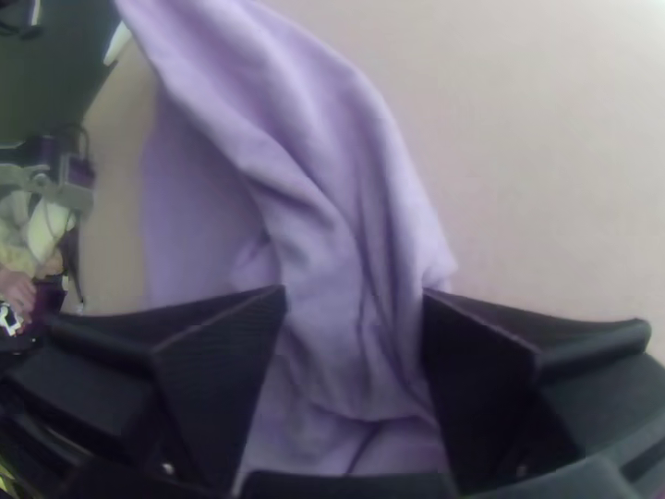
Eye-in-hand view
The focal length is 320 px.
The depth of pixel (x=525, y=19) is 12.6 cm.
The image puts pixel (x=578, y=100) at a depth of 11.5 cm.
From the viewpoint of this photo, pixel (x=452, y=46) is 15.0 cm away.
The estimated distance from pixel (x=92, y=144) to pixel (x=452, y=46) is 58.6 cm.
